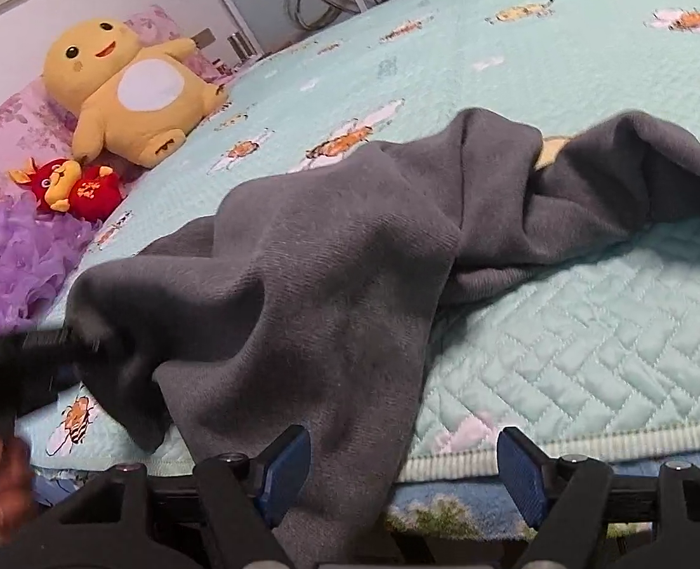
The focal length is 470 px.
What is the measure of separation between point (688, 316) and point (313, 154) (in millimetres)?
516

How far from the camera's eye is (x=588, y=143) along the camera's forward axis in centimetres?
24.7

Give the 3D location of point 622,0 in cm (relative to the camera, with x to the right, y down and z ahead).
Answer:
(41.2, -47.0, 57.1)

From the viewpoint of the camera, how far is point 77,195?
108.8 cm

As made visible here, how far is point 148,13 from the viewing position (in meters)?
1.604

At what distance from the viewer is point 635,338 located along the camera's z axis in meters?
0.206

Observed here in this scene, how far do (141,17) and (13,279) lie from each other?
1268mm

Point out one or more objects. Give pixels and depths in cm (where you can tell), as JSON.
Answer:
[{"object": "purple ruffled cushion", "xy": [0, 265]}, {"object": "small red plush", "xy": [70, 185], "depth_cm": 109.3}, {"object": "yellow plush toy", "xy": [127, 93], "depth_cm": 121.8}, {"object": "dark grey sweatshirt", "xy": [343, 265], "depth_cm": 22.7}]

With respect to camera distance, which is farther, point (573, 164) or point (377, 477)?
point (573, 164)

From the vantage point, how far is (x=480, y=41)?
26.28 inches

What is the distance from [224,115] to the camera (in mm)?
1219

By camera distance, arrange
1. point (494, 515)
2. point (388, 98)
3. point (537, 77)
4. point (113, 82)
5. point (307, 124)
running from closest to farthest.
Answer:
1. point (494, 515)
2. point (537, 77)
3. point (388, 98)
4. point (307, 124)
5. point (113, 82)

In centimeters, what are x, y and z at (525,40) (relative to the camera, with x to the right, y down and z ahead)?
(23.8, -35.5, 58.6)

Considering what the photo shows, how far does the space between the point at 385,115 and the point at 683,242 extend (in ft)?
1.474

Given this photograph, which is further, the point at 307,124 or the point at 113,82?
the point at 113,82

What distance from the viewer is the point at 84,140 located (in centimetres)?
118.0

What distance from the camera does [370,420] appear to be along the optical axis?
0.750 feet

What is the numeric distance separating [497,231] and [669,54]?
36.3 centimetres
